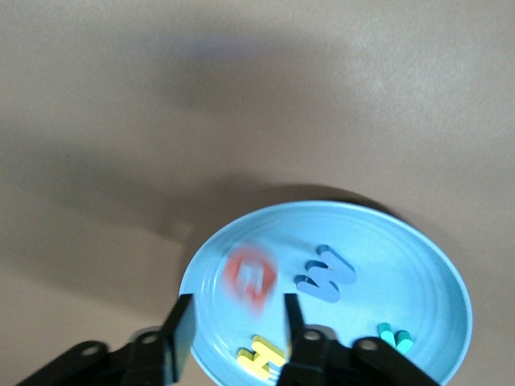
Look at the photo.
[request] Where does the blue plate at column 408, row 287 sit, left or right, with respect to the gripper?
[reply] From what I can see, right.
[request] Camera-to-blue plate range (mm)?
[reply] Estimated at 213 millimeters.
